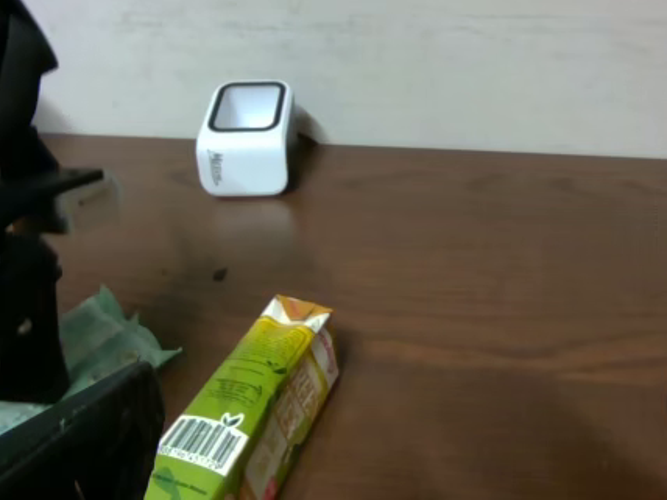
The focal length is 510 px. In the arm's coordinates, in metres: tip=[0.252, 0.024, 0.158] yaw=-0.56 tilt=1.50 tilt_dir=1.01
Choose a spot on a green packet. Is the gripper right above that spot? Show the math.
Green packet: at (232, 438)
Where the gripper would land: below the image
Offset right in the image ~ -0.075 m
Offset up in the image ~ 0.073 m
Image right, in the arm's axes = (cos(yaw), sin(yaw)) = (cos(-0.56), sin(-0.56)) = (0.847, -0.531)
Image up, in the arm's axes = (-sin(yaw), cos(yaw)) = (0.531, 0.847)
Move = offset right * image right + offset up * image up = -0.075 * (0.847, -0.531) + 0.073 * (0.531, 0.847) = (-0.025, 0.102) m
Goal = tip + move = (0.252, 0.024) + (-0.025, 0.102) = (0.227, 0.126) m
Length of the move = sqrt((-0.025)**2 + 0.102**2) = 0.105 m
Lined up (within 0.02 m)? 0.105 >= 0.02, so no
